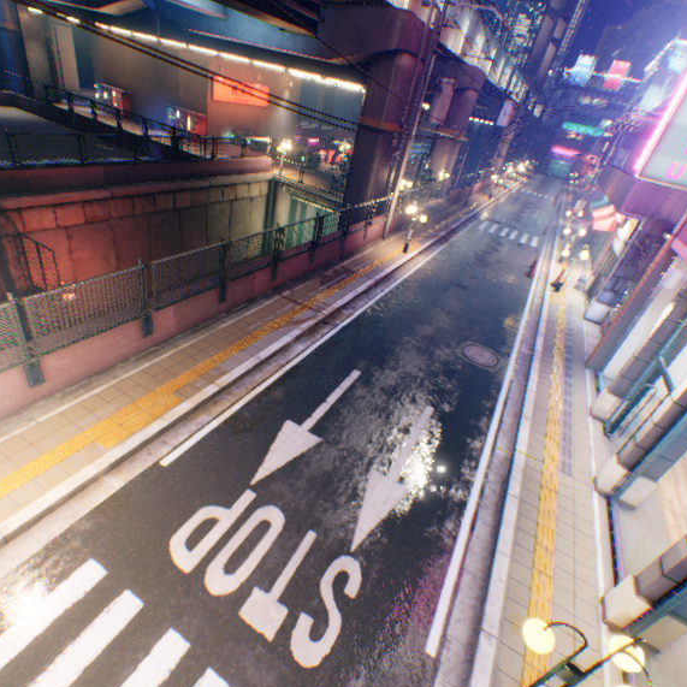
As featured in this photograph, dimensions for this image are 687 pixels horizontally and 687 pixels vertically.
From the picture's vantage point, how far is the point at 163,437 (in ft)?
24.3

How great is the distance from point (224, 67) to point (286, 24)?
54.4 feet

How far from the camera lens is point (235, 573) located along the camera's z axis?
18.8 feet

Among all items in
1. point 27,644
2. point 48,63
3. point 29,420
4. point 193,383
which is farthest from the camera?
point 48,63

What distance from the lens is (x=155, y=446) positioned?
23.6 ft

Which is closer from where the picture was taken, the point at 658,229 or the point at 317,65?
the point at 658,229

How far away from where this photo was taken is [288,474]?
7315mm

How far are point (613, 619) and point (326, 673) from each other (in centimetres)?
441

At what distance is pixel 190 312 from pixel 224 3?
12905 millimetres

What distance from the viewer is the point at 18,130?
74.5 ft

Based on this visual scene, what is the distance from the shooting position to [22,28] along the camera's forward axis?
92.9ft

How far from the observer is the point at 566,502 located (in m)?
7.85

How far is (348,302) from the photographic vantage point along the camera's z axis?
13.5 metres

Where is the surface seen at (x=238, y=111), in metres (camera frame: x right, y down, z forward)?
(-8.84, -19.59, 32.14)

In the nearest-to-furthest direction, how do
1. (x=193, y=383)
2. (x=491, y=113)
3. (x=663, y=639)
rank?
(x=663, y=639) < (x=193, y=383) < (x=491, y=113)

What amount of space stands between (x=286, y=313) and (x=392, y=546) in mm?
7264

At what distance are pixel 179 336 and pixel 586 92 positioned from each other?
306 feet

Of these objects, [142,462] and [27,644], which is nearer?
[27,644]

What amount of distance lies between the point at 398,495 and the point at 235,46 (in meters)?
24.9

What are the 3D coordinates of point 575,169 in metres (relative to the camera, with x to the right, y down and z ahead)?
(47.50, -35.74, 78.14)

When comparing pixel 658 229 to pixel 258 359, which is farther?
pixel 658 229

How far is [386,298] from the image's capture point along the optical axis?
47.9 feet

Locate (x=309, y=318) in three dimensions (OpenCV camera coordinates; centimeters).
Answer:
(-104, -78, 1183)
